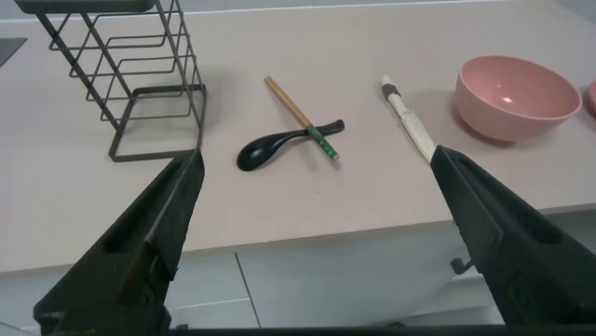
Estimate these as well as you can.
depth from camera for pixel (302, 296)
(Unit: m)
0.565

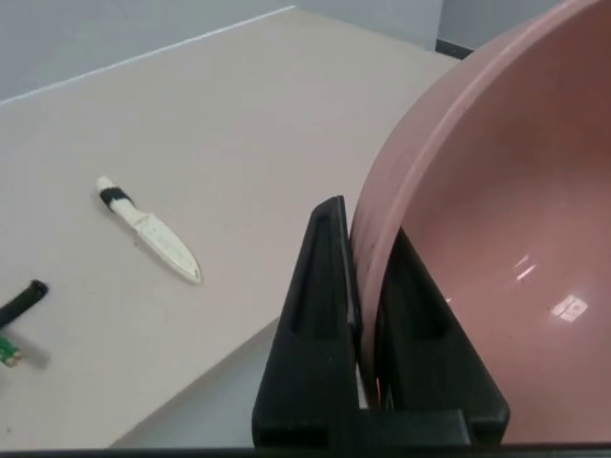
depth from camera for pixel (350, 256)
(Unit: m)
0.093

